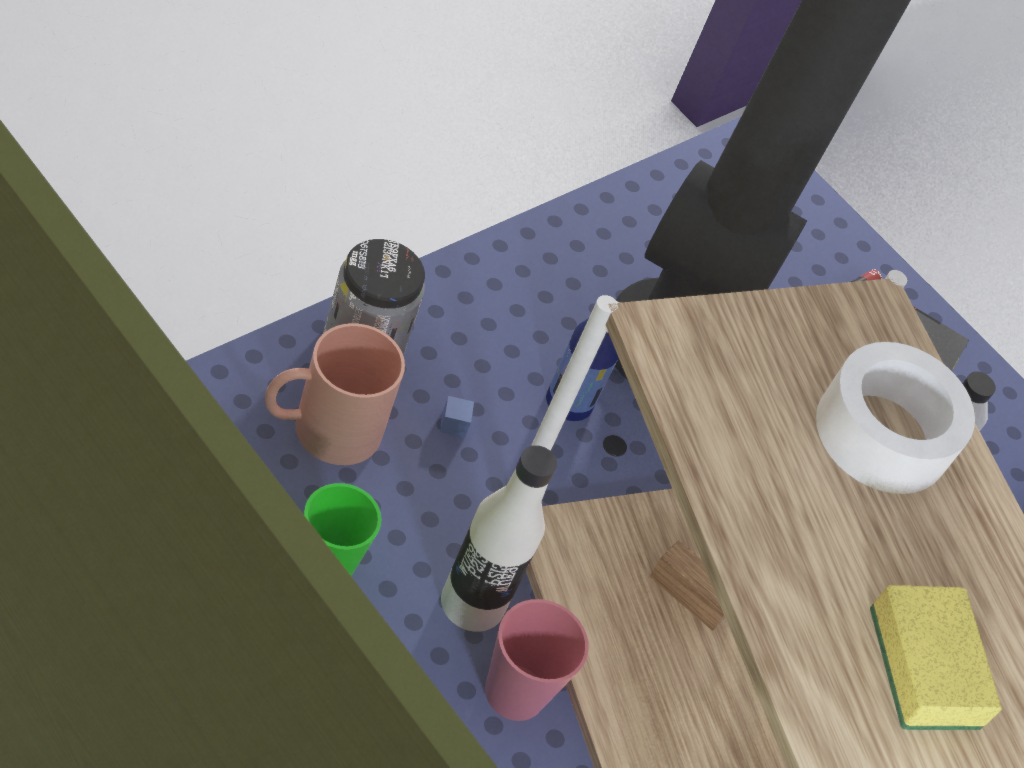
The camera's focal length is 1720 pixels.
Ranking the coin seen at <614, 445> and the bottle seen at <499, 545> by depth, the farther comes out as the coin.
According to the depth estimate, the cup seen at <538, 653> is 151 cm from the camera.
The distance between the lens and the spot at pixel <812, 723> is 118 cm.
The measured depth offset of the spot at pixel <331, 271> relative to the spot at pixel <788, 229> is 98 cm.
